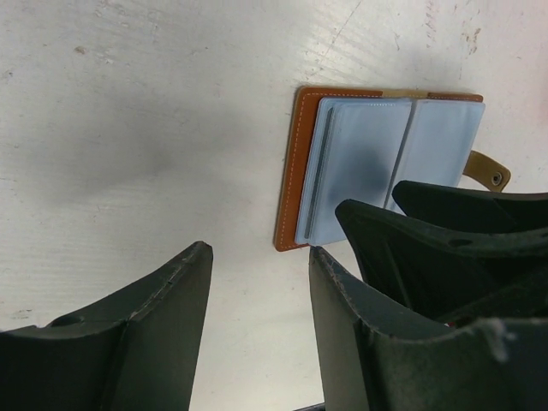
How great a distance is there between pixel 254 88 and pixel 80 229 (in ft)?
0.36

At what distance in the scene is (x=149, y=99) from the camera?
0.17 meters

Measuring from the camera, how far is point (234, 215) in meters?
0.22

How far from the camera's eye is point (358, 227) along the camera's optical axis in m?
0.20

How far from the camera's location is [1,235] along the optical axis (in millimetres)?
162

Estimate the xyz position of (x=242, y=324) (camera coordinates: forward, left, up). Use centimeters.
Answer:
(26.6, 2.3, -8.6)

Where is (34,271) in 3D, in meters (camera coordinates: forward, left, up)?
(0.176, 0.116, -0.032)

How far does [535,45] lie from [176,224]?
295mm

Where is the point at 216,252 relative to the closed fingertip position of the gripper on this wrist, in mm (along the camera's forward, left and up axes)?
(75, 29, -9)

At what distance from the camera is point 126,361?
6.5cm

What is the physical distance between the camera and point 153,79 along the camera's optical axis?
163mm

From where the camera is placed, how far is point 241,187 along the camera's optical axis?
0.21m

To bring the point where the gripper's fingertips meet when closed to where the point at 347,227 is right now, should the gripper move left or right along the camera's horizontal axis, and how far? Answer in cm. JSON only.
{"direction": "right", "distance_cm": 4.8}

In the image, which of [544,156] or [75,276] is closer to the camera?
[75,276]

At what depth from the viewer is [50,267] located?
179 millimetres

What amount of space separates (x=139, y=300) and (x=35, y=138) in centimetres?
10.6

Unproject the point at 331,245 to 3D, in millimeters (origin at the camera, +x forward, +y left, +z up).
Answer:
(273, -42, -29)

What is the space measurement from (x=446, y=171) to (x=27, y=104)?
0.26 m

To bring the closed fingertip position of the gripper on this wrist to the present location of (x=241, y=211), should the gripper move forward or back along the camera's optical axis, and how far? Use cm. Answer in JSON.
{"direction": "forward", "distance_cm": 7.0}

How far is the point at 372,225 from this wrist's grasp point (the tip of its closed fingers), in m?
0.07

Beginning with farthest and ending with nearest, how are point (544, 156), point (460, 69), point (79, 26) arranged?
point (544, 156), point (460, 69), point (79, 26)

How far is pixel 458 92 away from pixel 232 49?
175mm

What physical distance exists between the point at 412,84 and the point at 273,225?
0.13 metres

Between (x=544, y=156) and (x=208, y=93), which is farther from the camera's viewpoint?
(x=544, y=156)

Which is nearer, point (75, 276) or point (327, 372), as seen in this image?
point (327, 372)

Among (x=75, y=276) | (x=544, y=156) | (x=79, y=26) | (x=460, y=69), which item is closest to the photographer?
(x=79, y=26)

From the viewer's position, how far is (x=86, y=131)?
0.16 meters
